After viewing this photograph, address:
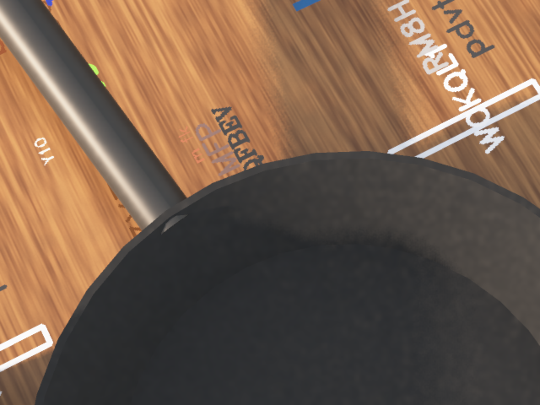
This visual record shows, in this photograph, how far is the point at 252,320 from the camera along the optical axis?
1.313 feet

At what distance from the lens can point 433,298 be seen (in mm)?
403

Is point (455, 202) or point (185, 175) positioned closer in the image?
point (455, 202)

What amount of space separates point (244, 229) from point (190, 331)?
0.048 metres

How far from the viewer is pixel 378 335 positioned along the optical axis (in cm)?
39.9

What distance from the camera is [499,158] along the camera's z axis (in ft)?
1.395

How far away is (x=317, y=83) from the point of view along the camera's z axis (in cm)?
43.5

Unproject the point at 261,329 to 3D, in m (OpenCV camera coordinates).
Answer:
(-0.003, 0.052, 0.399)

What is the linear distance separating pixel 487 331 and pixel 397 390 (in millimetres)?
45

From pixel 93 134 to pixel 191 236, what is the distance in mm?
55

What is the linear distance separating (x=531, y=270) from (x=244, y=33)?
16.5cm

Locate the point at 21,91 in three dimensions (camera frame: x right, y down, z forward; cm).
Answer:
(-11.1, -5.0, 43.3)

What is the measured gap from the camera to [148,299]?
0.383m

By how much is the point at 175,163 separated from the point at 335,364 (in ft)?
0.365

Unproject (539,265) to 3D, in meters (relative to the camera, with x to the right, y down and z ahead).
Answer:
(0.106, 0.025, 0.382)

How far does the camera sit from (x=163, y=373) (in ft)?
1.292

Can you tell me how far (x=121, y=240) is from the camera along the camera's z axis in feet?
1.358

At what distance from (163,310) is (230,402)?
0.046m

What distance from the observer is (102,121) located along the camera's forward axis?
1.224 ft
